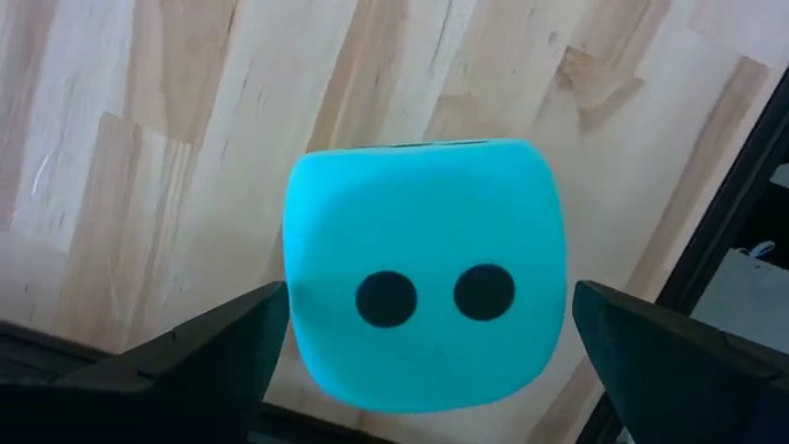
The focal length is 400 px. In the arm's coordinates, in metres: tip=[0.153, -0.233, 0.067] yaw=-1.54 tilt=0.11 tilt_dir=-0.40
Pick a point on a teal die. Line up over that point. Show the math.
Teal die: pixel (423, 234)
Where the gripper would land: (435, 294)
Gap right in the picture ≈ -0.004 m
Gap up in the picture ≈ 0.018 m
Picture right, in the arm's axes = (cos(yaw), sin(yaw)) = (cos(-1.54), sin(-1.54)) = (0.031, -1.000)
Picture up, in the arm's axes = (-sin(yaw), cos(yaw)) = (1.000, 0.031)
Move = gap right * picture right + gap up * picture up = -0.004 * (0.031, -1.000) + 0.018 * (1.000, 0.031) = (0.018, 0.005) m
Goal = tip + move = (0.153, -0.233) + (0.018, 0.005) = (0.171, -0.228) m
Length of the move = sqrt(0.018^2 + 0.005^2) = 0.019 m
Lined up before moving (within 0.02 m)? 0.019 < 0.02, so yes
